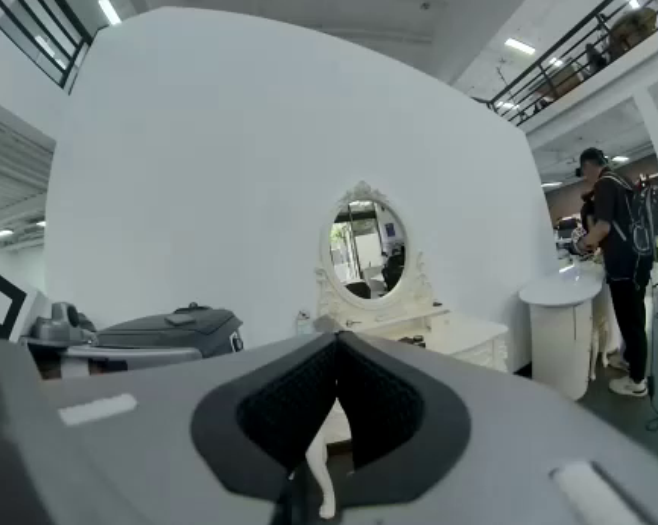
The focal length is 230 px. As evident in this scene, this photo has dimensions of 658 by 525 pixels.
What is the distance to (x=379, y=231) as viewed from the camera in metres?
1.325

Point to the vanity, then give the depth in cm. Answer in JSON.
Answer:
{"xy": [455, 333], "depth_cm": 101.7}

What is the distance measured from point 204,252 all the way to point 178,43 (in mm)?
1609

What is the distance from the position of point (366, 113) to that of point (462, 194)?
2.818 feet

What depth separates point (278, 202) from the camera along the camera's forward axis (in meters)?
1.201

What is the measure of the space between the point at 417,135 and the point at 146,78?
1.958m

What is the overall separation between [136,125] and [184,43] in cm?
75.2

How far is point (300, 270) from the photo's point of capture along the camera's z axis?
122.0cm

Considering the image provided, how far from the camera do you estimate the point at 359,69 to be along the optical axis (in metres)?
1.281

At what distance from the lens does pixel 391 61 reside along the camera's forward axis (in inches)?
52.16

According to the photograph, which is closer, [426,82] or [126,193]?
[126,193]

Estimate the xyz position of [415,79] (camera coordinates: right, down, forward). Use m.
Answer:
(0.666, -1.390, 1.350)

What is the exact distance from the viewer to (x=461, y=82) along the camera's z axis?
3.835 meters

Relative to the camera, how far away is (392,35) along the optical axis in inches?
125.74

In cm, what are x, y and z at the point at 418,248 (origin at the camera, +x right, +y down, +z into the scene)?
(52.9, -7.7, 129.7)

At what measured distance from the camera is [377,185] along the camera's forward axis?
128.4 cm
